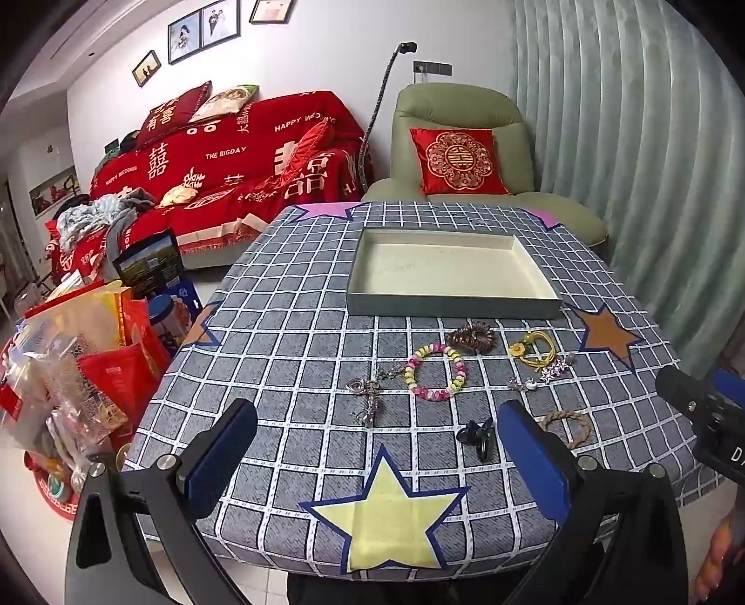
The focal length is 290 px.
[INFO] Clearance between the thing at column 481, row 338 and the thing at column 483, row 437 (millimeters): 93
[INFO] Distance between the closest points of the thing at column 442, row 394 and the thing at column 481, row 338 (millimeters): 11
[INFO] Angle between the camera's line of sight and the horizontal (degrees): 37
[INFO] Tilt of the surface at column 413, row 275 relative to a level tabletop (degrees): 1
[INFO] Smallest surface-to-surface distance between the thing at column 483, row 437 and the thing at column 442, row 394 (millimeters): 40
